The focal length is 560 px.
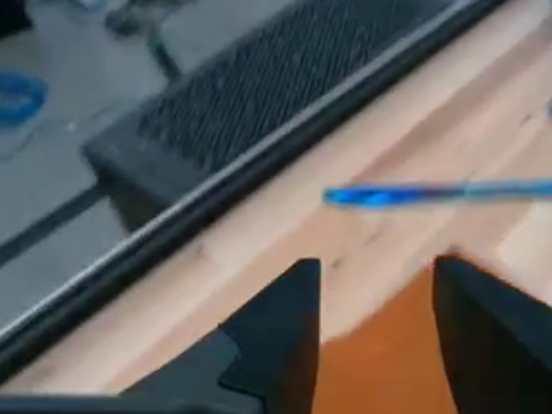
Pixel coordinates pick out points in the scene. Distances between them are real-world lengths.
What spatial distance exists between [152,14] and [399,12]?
156.9cm

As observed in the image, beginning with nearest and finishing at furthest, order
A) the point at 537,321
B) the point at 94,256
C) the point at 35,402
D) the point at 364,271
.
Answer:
the point at 35,402
the point at 537,321
the point at 364,271
the point at 94,256

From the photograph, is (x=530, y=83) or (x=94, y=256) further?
(x=94, y=256)

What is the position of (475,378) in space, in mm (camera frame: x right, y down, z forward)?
(30, 26, 83)

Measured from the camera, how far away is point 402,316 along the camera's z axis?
377 mm

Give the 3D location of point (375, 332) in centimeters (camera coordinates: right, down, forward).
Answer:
(6.7, 8.4, 37.3)

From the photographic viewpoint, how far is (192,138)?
2.526 ft

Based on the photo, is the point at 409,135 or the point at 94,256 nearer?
the point at 409,135

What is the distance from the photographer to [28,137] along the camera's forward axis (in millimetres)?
1817

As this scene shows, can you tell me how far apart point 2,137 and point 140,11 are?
0.782 meters

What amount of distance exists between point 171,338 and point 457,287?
0.333m

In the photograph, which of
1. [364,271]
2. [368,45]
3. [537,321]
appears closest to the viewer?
[537,321]

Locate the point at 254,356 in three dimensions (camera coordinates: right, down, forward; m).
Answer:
(-0.002, 0.018, 0.068)

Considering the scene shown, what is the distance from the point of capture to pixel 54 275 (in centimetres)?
142.2

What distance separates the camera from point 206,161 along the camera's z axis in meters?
0.735

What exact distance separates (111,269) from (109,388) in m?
0.090

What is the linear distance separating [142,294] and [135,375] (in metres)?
0.064

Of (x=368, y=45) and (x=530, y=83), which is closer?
(x=530, y=83)

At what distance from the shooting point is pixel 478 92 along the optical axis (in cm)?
51.8

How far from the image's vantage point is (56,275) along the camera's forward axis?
4.663ft

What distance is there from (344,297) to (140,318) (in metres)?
0.146

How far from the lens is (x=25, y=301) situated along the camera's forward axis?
138.5 cm

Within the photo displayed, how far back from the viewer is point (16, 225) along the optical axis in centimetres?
156.2
